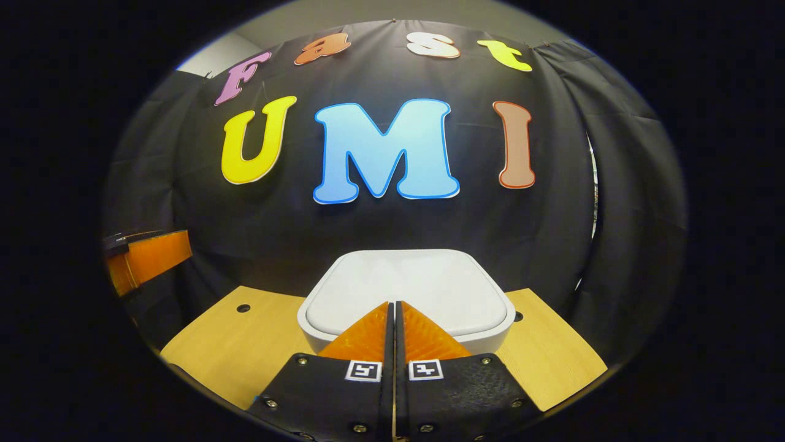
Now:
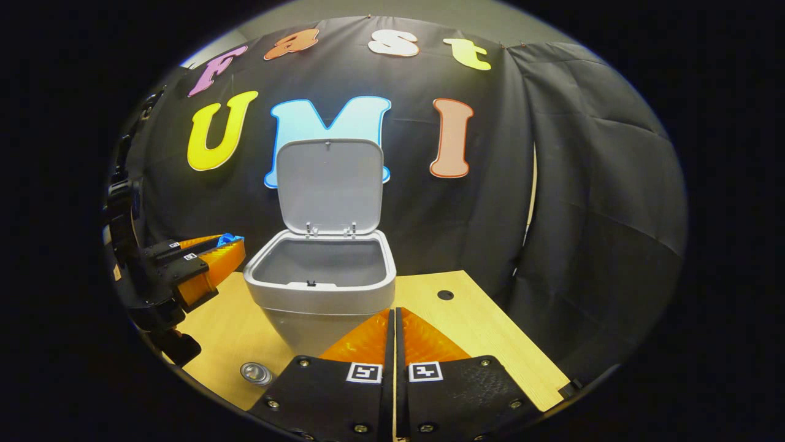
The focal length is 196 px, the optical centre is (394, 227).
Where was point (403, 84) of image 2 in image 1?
[456, 86]
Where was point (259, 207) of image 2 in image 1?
[309, 225]
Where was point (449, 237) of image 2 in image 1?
[518, 253]
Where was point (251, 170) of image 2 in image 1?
[297, 183]
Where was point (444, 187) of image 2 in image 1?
[513, 199]
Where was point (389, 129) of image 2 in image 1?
[453, 135]
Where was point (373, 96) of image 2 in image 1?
[429, 98]
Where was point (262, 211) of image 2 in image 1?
[313, 229]
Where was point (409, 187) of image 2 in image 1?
[479, 200]
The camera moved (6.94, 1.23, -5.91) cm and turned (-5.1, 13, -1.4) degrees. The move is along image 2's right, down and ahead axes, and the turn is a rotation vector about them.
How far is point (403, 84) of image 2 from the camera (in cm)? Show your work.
Same point in image 1: (456, 86)
Lens distortion: too large to triangulate
Depth by eye ≈ 44.0 cm
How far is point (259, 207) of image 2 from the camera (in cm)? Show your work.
Same point in image 1: (309, 225)
Lens distortion: too large to triangulate
Depth by eye ≈ 47.1 cm
